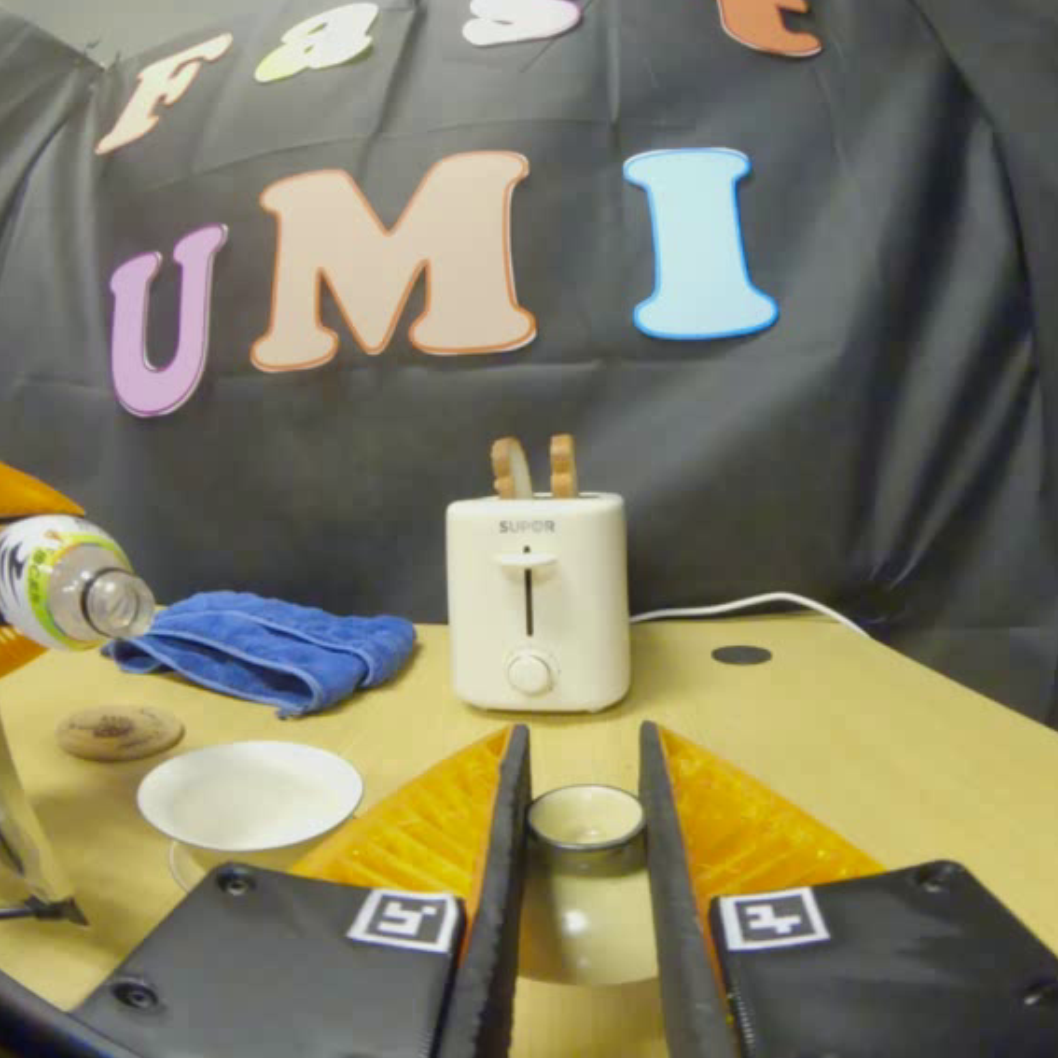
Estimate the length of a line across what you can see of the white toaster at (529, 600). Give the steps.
Physical size ≈ 13.3 cm
Opposite edges: (449, 603), (626, 597)
Apparent size = √((626 - 449)² + (603 - 597)²) = 177 px
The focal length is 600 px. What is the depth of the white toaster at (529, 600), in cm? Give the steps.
Depth = focal length × physical size / apparent size = 600 × 13.3 / 177 = 45.1 cm
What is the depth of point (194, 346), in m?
0.734
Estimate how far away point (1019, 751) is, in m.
0.272
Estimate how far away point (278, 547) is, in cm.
76.9
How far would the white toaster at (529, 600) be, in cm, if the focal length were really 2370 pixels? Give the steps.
Depth = focal length × physical size / apparent size = 2370 × 13.3 / 177 = 178.1 cm
